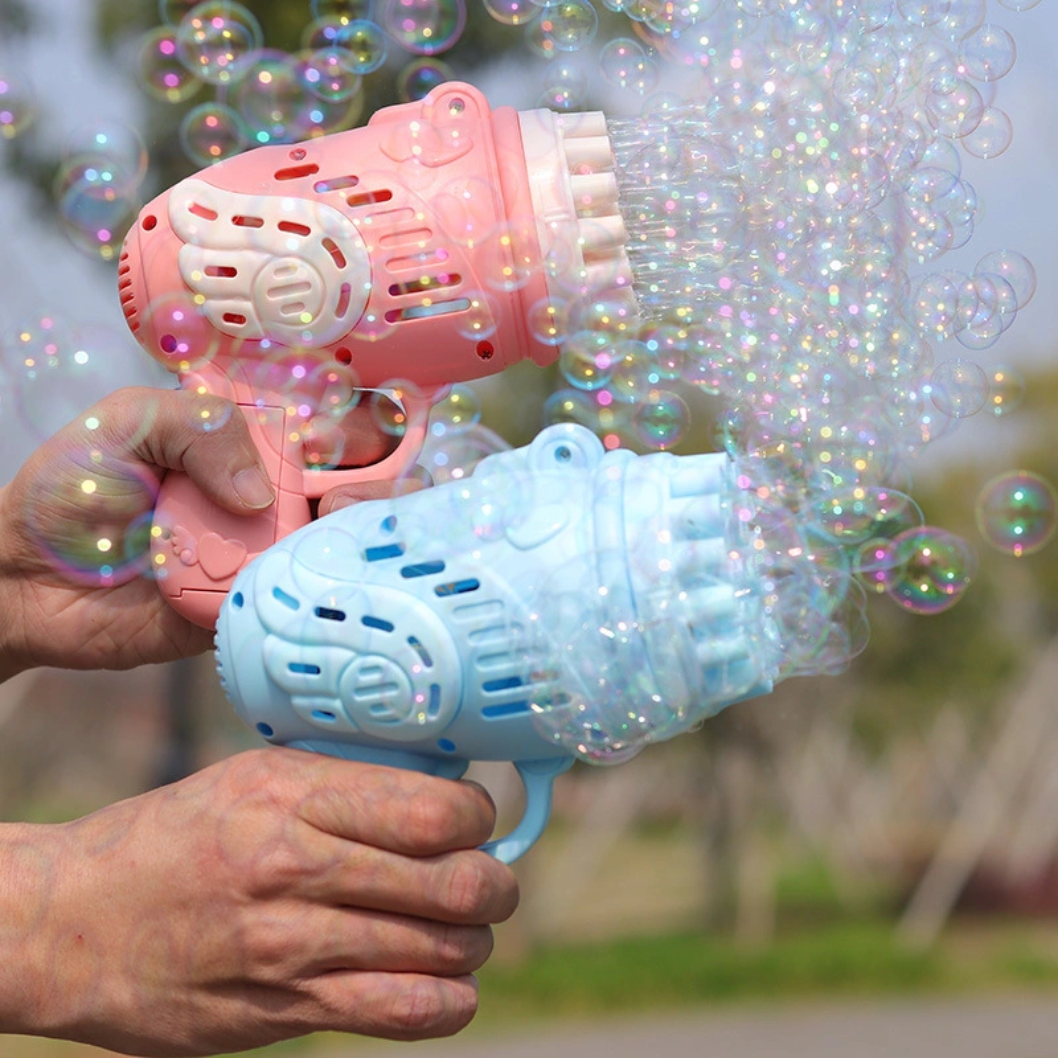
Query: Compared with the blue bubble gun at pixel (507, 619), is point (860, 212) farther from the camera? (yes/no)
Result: Yes
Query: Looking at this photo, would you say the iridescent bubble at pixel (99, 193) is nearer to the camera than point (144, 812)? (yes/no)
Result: No
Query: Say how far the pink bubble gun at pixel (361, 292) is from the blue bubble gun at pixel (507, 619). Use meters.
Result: 0.151 m
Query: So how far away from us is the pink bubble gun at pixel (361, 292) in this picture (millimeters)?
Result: 713 mm
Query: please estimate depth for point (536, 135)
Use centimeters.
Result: 72.4 cm
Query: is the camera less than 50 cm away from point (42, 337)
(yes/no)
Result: No
